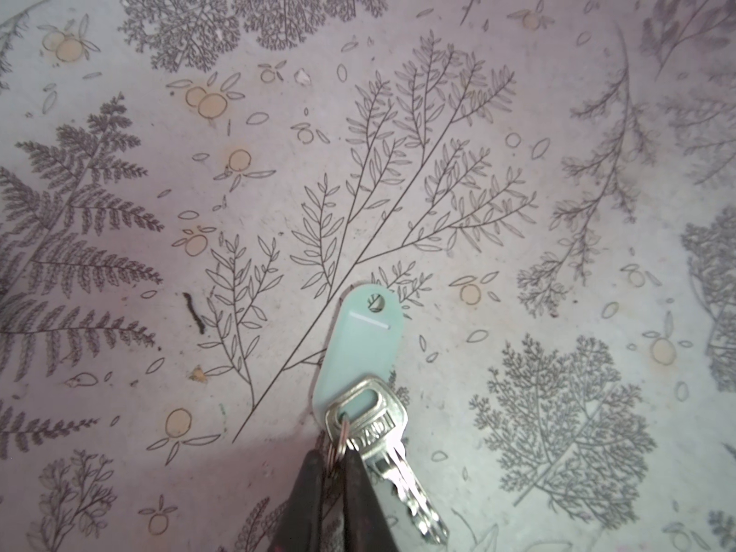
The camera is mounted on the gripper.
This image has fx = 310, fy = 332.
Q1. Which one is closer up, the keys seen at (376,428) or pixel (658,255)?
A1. the keys seen at (376,428)

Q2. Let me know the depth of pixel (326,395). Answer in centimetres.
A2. approximately 10.0 centimetres

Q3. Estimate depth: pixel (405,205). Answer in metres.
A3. approximately 0.120 metres

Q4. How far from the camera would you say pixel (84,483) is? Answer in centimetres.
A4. approximately 8.4 centimetres

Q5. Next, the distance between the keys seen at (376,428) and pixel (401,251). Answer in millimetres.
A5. approximately 58 millimetres

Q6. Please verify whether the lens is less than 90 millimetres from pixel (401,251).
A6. no

